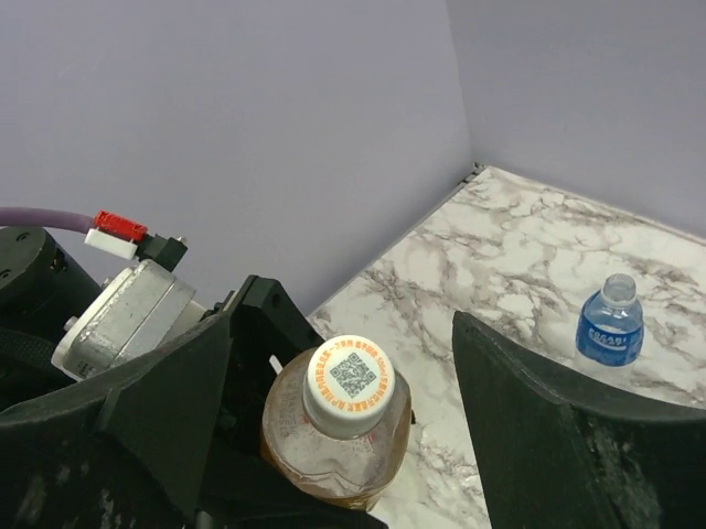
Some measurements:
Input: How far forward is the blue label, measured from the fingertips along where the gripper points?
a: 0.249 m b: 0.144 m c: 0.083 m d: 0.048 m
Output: b: 0.144 m
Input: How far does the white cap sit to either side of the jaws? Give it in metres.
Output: right 0.003 m
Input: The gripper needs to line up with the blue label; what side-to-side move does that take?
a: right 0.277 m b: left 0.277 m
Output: a: right 0.277 m
